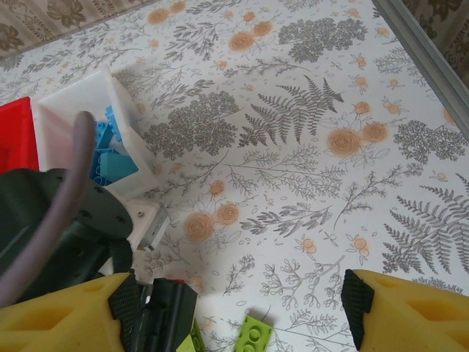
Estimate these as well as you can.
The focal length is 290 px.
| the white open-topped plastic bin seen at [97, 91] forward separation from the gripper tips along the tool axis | 359 mm |
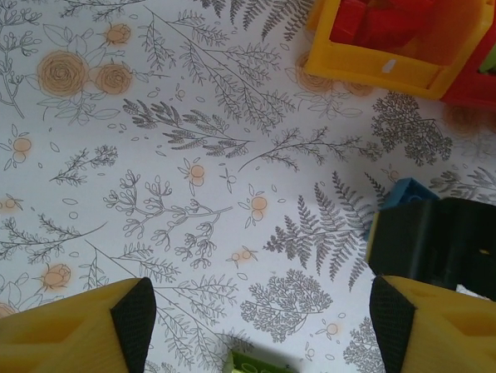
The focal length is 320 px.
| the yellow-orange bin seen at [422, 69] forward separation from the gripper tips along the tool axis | 199 mm |
